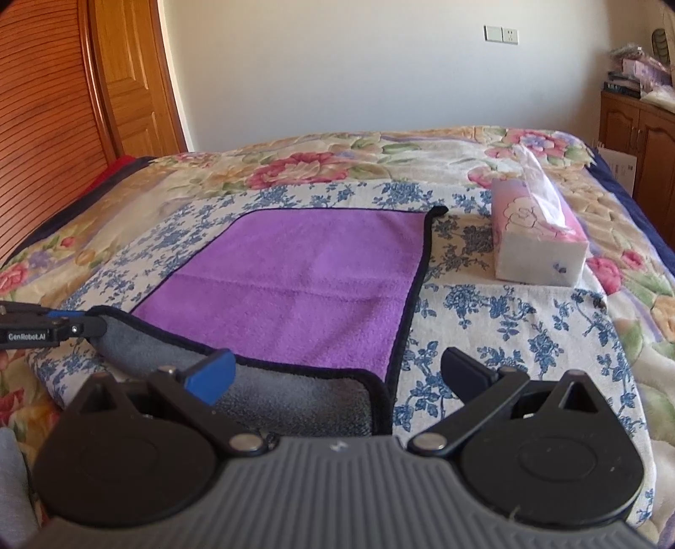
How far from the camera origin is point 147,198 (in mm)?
667

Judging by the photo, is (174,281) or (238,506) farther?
(174,281)

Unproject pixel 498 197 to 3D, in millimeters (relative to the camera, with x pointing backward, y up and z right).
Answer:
(-294, 85, 168)

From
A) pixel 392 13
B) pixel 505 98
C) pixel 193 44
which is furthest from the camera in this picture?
pixel 193 44

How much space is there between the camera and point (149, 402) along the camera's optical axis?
0.074 metres

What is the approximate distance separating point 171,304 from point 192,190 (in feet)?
1.729

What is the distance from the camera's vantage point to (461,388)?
10.5cm

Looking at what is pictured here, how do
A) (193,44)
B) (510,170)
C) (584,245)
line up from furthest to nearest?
(193,44)
(510,170)
(584,245)

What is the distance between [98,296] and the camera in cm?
32.9

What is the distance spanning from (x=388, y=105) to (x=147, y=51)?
146.1 centimetres

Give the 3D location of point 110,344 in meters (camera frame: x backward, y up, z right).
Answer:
(-0.212, -0.058, -0.197)

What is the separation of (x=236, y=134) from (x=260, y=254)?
1641 mm

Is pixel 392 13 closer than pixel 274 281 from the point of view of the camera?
No

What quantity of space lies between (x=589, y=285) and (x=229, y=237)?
1.384 feet

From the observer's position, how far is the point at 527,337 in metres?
0.204

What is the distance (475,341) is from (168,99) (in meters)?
2.060

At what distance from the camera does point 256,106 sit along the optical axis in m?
1.524

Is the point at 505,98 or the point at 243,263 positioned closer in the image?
the point at 243,263

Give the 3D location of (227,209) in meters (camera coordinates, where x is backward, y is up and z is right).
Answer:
(-0.499, 0.114, -0.190)

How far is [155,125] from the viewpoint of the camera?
1.447 meters

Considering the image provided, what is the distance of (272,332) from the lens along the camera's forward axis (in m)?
0.240

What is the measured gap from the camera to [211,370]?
0.100 meters

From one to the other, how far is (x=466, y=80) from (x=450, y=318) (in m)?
1.448
